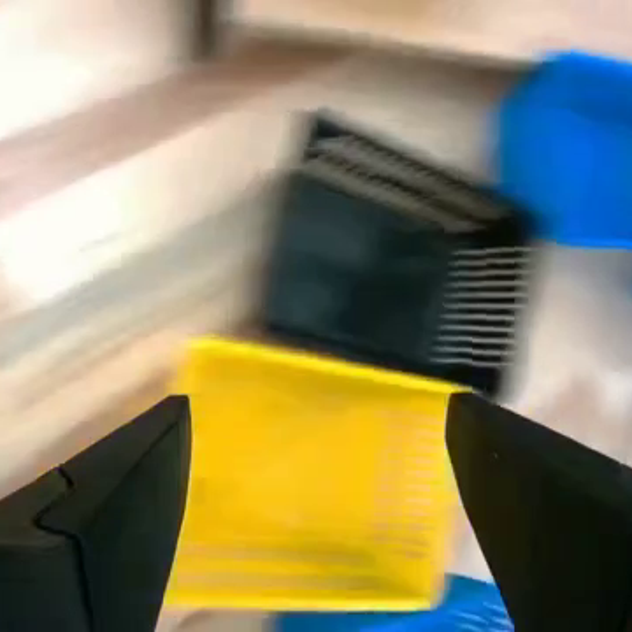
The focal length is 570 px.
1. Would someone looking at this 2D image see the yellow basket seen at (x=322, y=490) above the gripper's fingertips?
Nope.
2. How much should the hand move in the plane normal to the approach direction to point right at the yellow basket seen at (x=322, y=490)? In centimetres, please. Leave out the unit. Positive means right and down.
(+2.0, +14.2)
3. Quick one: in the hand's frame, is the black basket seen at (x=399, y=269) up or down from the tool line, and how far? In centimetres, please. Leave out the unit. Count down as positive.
+3.4
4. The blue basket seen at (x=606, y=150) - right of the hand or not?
Yep.
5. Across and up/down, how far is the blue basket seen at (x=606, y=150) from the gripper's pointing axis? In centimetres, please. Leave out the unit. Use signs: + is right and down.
(+24.1, -3.2)
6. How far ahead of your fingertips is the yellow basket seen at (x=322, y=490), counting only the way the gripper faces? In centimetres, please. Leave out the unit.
17.1
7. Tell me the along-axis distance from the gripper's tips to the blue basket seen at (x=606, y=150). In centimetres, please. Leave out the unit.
34.3
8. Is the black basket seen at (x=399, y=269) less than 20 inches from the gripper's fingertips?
Yep.
